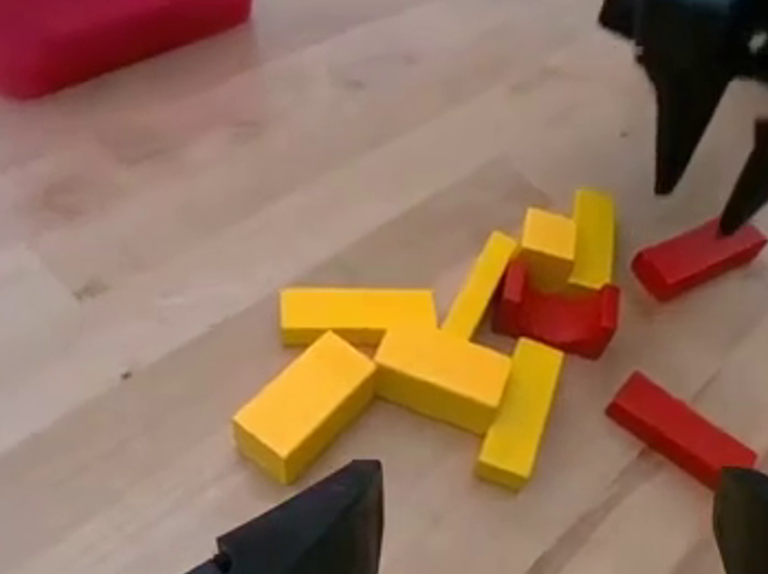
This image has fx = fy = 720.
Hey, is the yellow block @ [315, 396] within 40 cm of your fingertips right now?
Yes
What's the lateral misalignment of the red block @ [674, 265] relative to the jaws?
0.101 m right
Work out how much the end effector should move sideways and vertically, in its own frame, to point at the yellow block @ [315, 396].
0.082 m left, then 0.057 m down
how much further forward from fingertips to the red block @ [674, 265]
0.316 m
